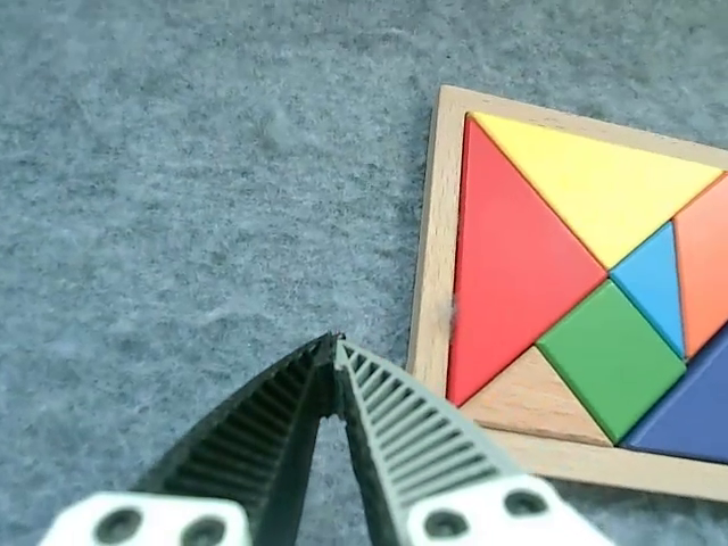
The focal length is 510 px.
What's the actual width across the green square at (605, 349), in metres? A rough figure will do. 0.03 metres.
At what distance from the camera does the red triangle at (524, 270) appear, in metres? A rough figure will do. 0.16 metres.
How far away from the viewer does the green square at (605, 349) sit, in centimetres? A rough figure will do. 15 centimetres.
